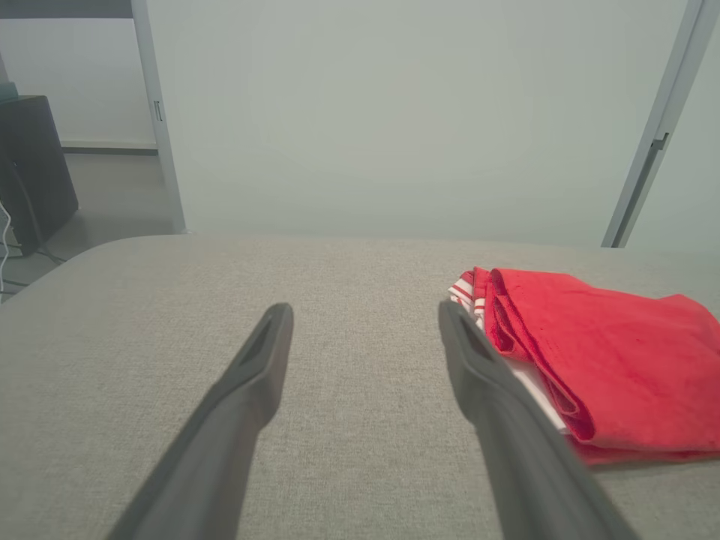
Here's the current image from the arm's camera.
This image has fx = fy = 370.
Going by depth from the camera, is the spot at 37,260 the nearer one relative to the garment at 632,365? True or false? false
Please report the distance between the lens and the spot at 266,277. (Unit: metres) 0.390 metres
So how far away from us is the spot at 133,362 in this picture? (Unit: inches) 10.8 inches
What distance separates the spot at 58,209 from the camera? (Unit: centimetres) 155.8 centimetres
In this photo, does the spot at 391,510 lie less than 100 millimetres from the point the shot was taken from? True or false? false
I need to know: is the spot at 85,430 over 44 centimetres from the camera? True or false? false
